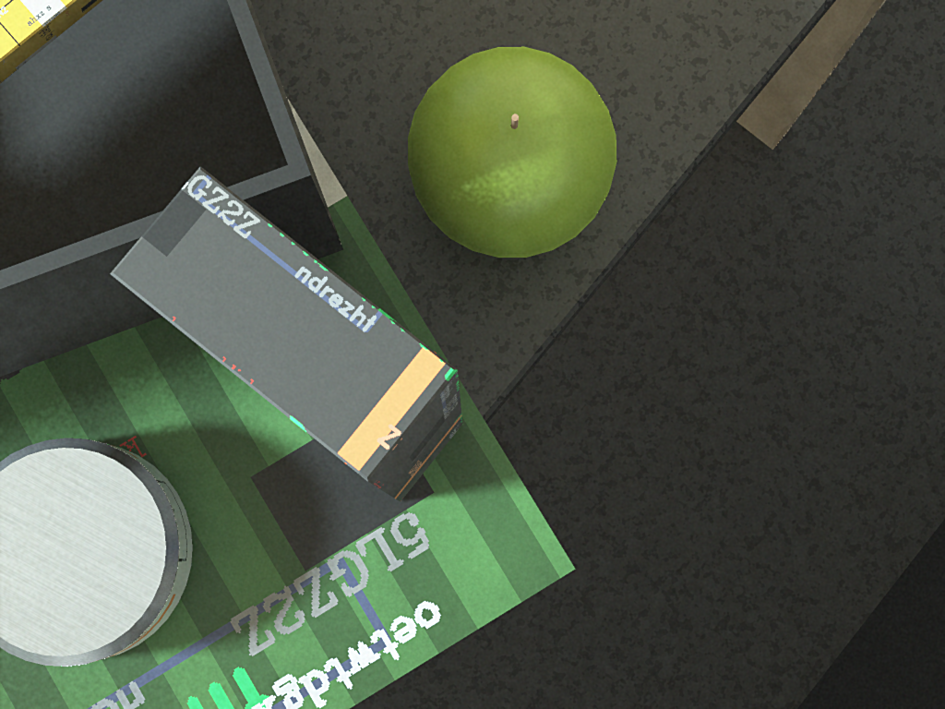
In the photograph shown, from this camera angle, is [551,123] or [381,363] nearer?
[381,363]

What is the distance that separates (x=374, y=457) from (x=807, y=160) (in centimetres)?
97.9

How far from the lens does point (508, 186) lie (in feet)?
1.733

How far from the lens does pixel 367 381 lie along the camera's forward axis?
408 millimetres

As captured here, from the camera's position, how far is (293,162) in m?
0.477

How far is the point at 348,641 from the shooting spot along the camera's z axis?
575 millimetres

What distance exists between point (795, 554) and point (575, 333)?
0.881ft

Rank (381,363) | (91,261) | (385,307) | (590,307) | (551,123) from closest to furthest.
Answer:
(381,363) → (91,261) → (551,123) → (385,307) → (590,307)

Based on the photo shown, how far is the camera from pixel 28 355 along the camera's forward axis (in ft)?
1.879

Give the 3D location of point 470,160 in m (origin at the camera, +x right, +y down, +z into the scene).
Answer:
(-0.001, -0.070, 0.529)

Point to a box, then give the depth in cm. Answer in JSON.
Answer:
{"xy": [296, 333], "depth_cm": 41.0}

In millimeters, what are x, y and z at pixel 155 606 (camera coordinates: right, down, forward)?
(-118, 94, 544)

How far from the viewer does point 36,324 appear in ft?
1.743

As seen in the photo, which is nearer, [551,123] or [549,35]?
[551,123]

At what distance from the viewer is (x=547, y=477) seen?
1.269m

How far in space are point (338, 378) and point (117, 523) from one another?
17.7cm

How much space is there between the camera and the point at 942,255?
4.245 ft

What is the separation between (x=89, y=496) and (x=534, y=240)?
0.192 meters
